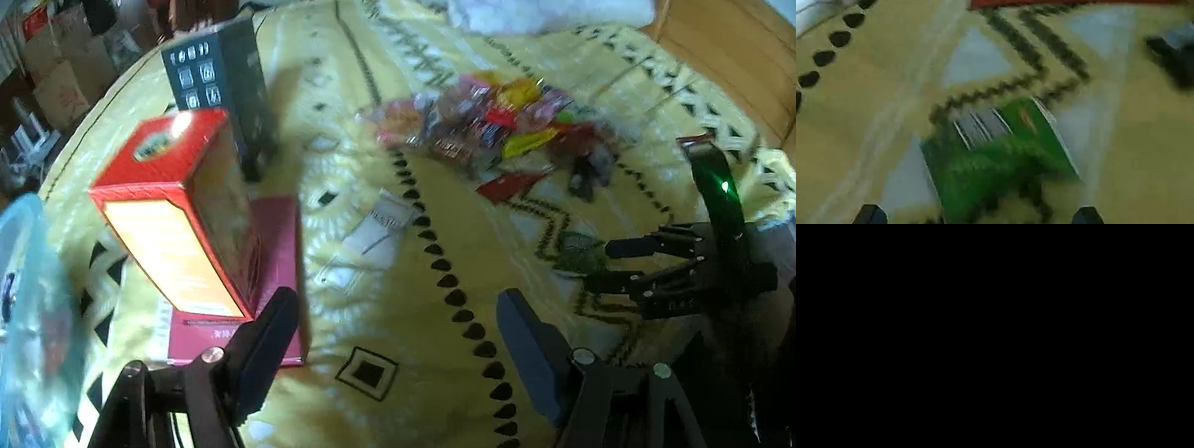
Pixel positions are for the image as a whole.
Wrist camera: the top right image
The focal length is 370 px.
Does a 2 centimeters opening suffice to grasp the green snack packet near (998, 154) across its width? No.
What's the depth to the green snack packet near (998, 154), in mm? 133 millimeters.
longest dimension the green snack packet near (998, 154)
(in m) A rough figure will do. 0.05 meters.
